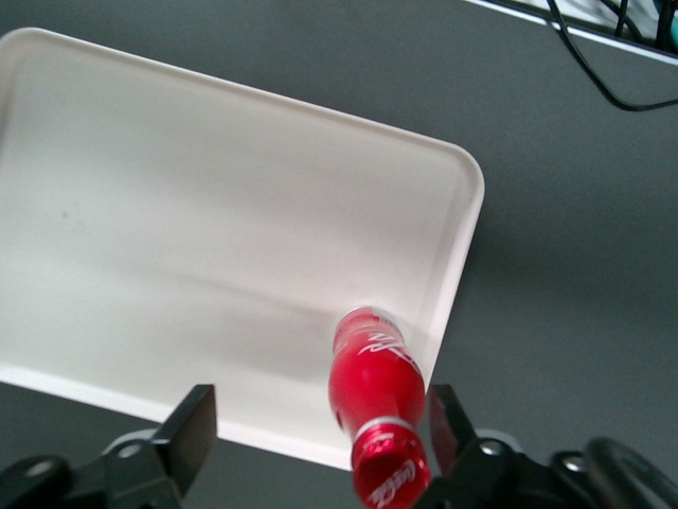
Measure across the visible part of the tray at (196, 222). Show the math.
Real size ≈ 26.6 cm
Edges: (158, 420), (250, 88)
Size in pixels = √((250 − 158)² + (420 − 88)²) = 345 px
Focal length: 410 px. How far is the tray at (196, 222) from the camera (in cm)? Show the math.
Distance = focal length × real size ÷ size in pixels = 410 × 26.6 ÷ 345 = 31.6 cm
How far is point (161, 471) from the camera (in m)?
0.090
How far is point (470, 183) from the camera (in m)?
0.315
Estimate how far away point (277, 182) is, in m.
0.310
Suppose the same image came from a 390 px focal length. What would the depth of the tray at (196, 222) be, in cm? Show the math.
Distance = focal length × real size ÷ size in pixels = 390 × 26.6 ÷ 345 = 30.1 cm
